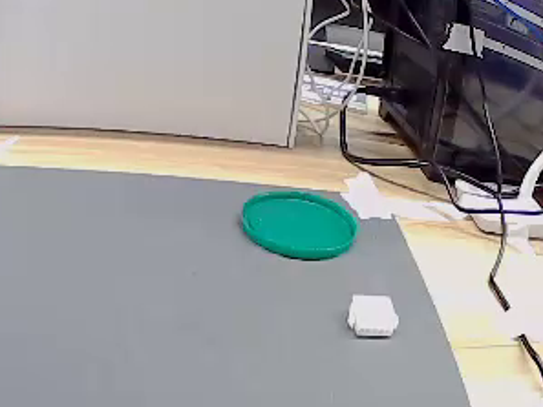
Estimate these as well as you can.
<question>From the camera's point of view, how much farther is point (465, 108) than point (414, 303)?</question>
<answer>approximately 16.0 cm</answer>
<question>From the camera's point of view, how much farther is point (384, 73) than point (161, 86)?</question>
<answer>approximately 16.9 cm</answer>
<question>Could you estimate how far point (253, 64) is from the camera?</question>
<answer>approximately 48.6 cm</answer>
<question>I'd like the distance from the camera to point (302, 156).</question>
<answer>approximately 51.6 cm</answer>
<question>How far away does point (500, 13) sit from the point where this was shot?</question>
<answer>approximately 42.9 cm</answer>
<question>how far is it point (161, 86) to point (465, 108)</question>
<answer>approximately 30.9 cm</answer>
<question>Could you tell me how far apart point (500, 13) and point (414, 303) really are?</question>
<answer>approximately 32.7 cm</answer>
